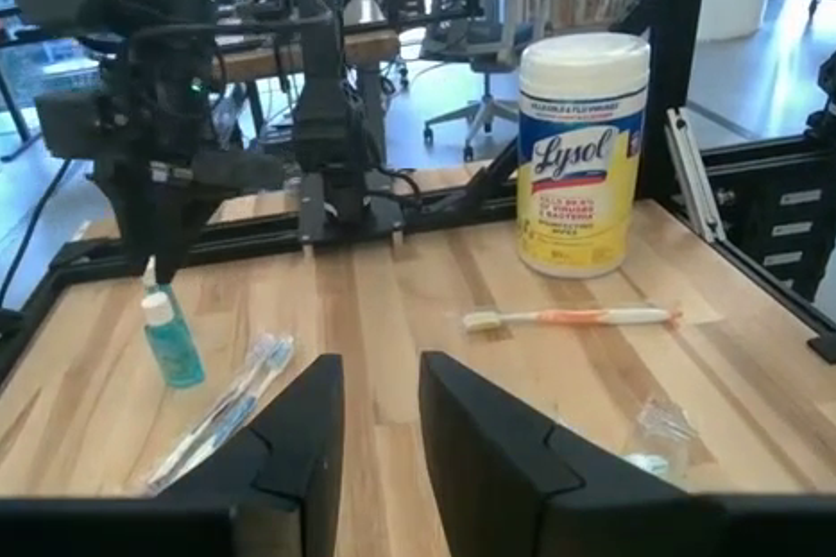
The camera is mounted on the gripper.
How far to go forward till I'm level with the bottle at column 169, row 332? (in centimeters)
34.7cm.
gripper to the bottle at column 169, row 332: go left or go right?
Left.
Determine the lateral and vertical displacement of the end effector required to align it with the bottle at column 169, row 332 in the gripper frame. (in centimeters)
15.1cm left and 16.5cm down.
